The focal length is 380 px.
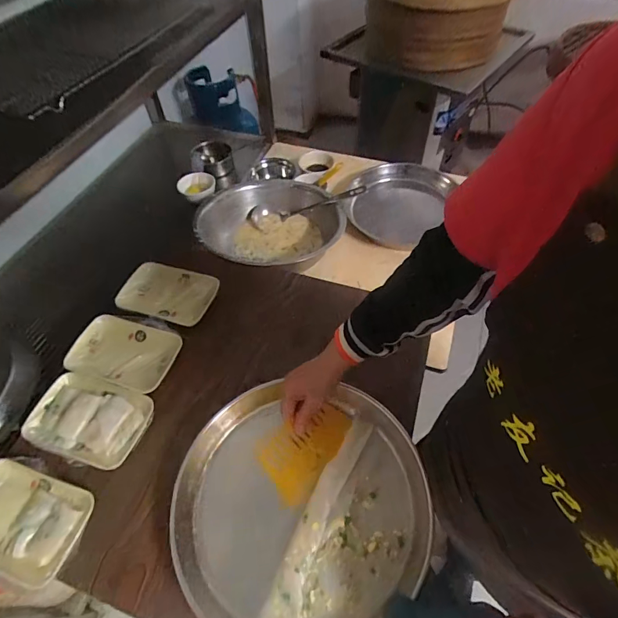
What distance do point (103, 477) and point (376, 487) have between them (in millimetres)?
409

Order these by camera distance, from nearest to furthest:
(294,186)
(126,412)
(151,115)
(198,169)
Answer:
(126,412), (294,186), (198,169), (151,115)

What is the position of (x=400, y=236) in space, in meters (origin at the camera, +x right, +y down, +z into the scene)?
(0.254, -0.201, 1.059)

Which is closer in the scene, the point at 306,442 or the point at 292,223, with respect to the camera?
the point at 306,442

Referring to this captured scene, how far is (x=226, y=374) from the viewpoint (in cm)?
69.0

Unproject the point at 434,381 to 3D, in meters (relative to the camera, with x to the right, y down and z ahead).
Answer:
(0.275, 0.159, 0.835)

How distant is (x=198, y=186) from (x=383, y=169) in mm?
561

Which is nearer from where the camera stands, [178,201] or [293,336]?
[293,336]

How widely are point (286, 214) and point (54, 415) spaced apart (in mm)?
721

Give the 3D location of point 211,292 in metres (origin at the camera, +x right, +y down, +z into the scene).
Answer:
(-0.190, -0.032, 0.743)

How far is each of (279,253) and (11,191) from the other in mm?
582

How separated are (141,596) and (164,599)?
30 mm

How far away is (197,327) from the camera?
71.8 centimetres

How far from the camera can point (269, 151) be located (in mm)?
1289

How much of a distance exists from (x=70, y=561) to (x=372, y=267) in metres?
0.824

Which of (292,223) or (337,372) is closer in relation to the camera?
(337,372)

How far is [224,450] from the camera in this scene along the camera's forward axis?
23.21 inches

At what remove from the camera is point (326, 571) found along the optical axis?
0.503m

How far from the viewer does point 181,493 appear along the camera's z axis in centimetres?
54.7

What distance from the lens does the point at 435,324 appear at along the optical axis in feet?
1.573

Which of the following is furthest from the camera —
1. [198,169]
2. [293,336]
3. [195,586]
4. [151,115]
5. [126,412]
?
[151,115]

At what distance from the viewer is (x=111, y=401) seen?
620 mm

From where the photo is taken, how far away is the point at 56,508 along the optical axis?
54.2 cm
